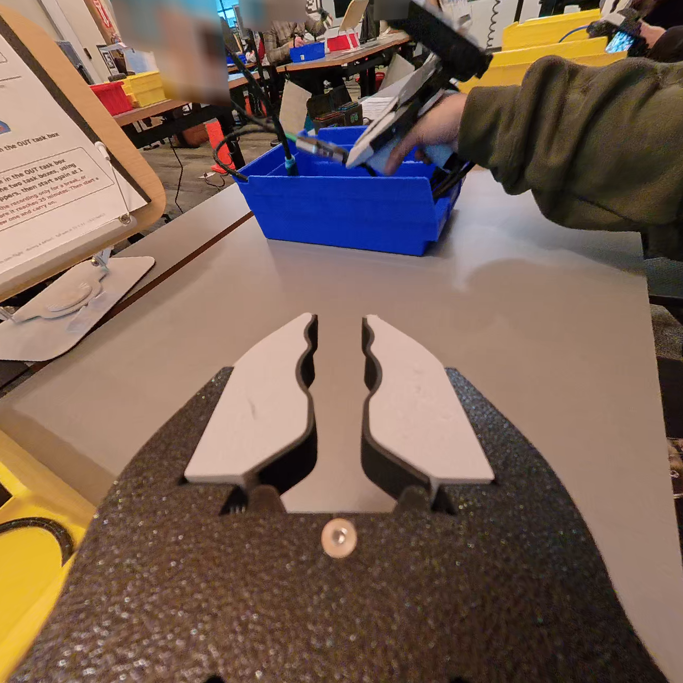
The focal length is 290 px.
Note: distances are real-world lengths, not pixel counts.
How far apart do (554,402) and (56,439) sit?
0.448m

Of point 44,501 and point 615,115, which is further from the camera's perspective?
point 615,115

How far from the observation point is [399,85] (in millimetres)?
1137

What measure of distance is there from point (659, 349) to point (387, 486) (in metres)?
1.432

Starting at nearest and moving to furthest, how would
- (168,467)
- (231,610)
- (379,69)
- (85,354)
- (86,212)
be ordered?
(231,610), (168,467), (86,212), (85,354), (379,69)

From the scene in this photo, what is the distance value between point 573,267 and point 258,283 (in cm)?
39.0

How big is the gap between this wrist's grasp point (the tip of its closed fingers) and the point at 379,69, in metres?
5.184

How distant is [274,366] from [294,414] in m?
0.022

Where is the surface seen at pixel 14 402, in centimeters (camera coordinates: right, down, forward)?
(-36.0, 6.7, 31.5)

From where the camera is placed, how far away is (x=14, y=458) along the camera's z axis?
18.8 cm

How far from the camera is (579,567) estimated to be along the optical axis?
0.161 ft

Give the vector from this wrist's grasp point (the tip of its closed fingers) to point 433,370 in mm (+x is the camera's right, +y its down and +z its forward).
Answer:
(30, 20, -51)

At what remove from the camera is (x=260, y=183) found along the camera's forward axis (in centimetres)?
39.3

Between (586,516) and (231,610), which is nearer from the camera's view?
(231,610)

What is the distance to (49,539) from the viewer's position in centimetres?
21.3

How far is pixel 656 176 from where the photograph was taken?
0.820 feet

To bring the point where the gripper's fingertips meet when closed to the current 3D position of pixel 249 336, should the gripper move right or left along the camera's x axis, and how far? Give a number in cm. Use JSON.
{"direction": "left", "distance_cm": 10.7}

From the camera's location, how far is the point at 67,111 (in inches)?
12.81

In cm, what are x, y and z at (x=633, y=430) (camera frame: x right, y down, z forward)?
(21.1, 6.5, 20.7)

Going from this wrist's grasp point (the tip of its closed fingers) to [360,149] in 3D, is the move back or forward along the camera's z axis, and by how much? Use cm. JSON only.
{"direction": "forward", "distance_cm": 24.0}

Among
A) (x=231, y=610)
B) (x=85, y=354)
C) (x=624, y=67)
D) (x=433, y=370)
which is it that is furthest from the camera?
(x=85, y=354)

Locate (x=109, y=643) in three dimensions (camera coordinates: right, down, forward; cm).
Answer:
(-3.1, 4.1, 3.8)

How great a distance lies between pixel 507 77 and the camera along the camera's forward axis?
0.574m

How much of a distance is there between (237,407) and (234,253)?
44.6 cm

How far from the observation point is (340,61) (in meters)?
2.457

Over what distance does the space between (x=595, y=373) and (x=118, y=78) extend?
2156 mm

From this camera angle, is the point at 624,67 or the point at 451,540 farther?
the point at 624,67
